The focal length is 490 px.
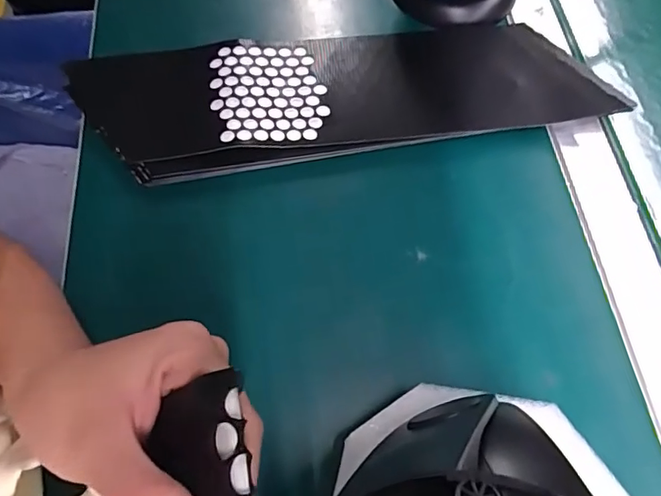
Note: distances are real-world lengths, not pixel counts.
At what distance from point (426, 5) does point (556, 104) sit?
14.1 cm

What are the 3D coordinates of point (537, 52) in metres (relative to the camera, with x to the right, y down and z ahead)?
(0.165, -0.156, 0.392)

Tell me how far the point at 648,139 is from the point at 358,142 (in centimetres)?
22.5

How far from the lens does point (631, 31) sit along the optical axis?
0.423 metres

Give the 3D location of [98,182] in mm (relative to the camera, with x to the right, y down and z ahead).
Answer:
(-160, -45, 338)

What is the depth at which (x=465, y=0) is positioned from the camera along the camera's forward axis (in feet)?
1.351

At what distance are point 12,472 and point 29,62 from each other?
66.0cm

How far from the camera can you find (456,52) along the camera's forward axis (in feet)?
1.252

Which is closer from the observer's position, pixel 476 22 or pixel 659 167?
pixel 659 167

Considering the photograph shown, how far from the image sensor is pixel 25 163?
83.9cm

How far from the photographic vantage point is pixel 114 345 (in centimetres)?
18.1

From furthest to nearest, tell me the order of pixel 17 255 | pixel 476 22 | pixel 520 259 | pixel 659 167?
1. pixel 476 22
2. pixel 659 167
3. pixel 520 259
4. pixel 17 255

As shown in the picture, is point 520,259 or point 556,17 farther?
point 556,17

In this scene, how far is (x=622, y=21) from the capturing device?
1.406 feet

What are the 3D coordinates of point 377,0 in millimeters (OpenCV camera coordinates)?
(41, -217, 430)

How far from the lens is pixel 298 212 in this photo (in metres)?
0.343

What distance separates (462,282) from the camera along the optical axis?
1.052 ft

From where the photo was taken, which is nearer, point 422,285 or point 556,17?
point 422,285

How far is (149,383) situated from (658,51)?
1.534ft

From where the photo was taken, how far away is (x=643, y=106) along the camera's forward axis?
387 mm

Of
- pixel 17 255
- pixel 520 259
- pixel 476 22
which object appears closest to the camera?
pixel 17 255

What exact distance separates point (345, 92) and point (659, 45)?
0.279m

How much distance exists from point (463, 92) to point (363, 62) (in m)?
0.079
